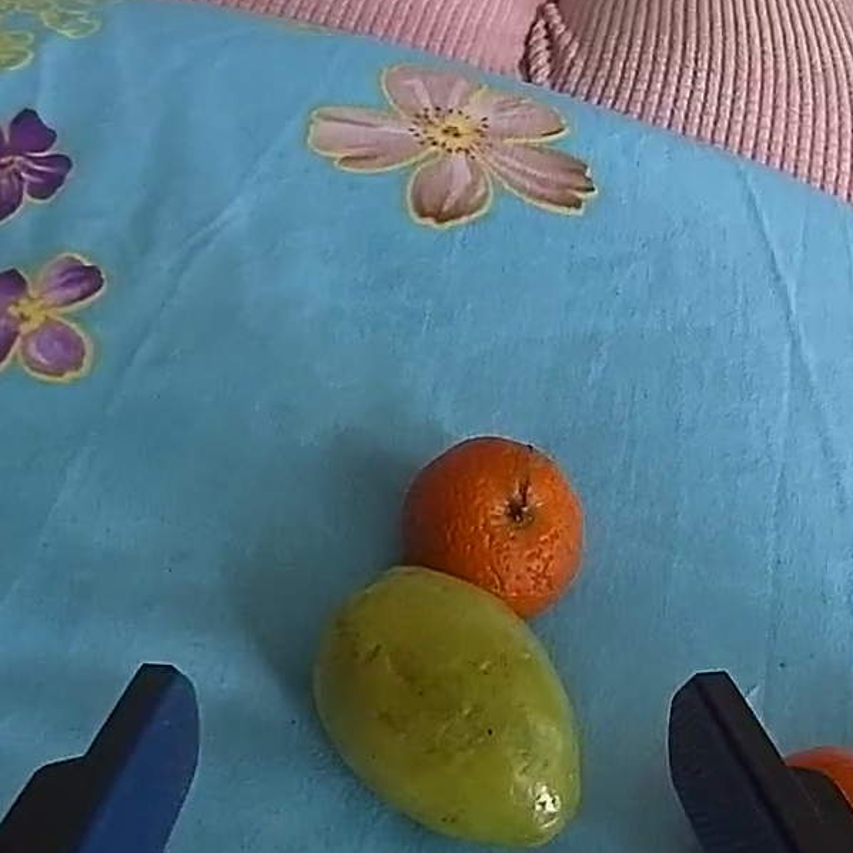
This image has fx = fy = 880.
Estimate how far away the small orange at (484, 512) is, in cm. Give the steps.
Real size ≈ 3.6 cm
Opposite edges: (414, 480), (581, 557)
Size in the image = √((581 − 414)² + (557 − 480)²) = 184 px
Distance = focal length × real size ÷ size in the image = 880 × 3.6 ÷ 184 = 17.2 cm
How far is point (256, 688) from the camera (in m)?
0.15
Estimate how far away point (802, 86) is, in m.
0.37
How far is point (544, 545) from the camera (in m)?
0.16
